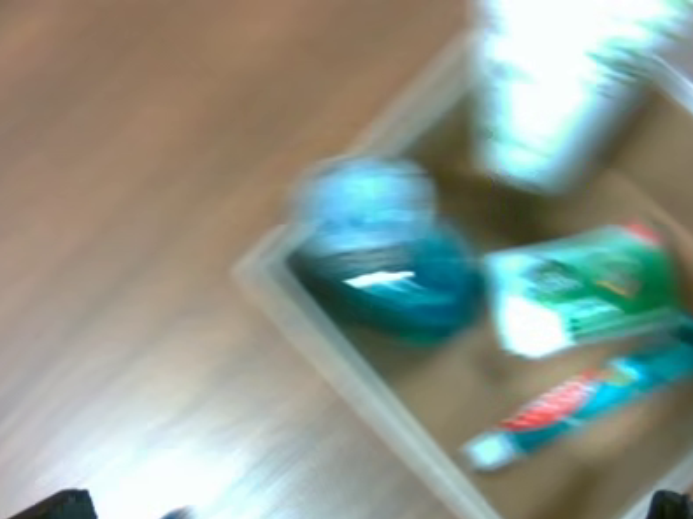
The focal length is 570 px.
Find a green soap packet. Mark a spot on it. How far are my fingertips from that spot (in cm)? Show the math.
Where the fingertips would meet: pixel (366, 518), depth ~ 9.5 cm
Green soap packet: pixel (585, 288), depth ~ 30.4 cm
Ahead = object depth - fingertip depth = 30.4 - 9.5 = 20.9 cm
Right of the fingertips ~ 11.5 cm
Down from the fingertips ~ -4.9 cm
Straight-line distance = sqrt(ahead**2 + right**2 + down**2) = sqrt(20.9**2 + 11.5**2 + (-4.9)**2) = 24.4 cm
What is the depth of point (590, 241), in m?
0.315
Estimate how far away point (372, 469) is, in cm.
34.0
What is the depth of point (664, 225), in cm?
32.8
